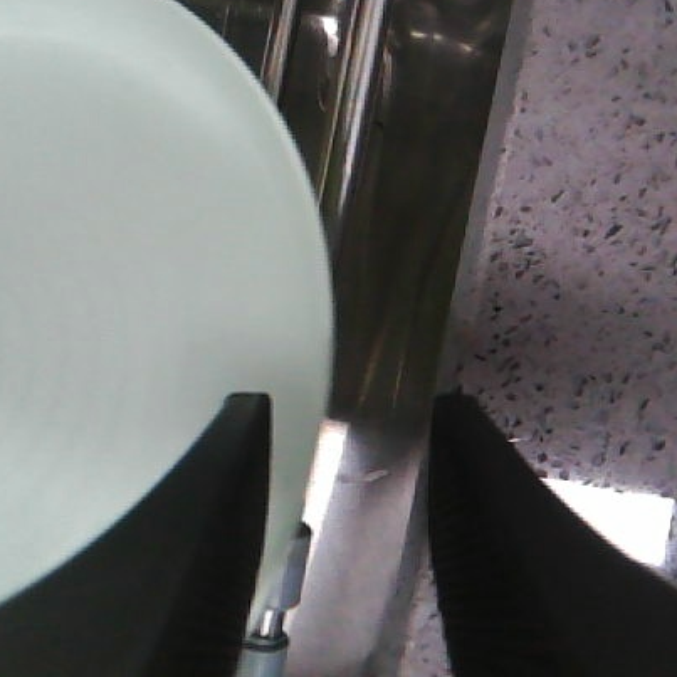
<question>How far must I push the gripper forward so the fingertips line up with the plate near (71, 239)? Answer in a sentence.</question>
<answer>Looking down the gripper's axis, the fingertips are behind the plate near (71, 239) by 0.064m.</answer>
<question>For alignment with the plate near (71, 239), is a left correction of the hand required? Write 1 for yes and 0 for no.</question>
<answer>1</answer>
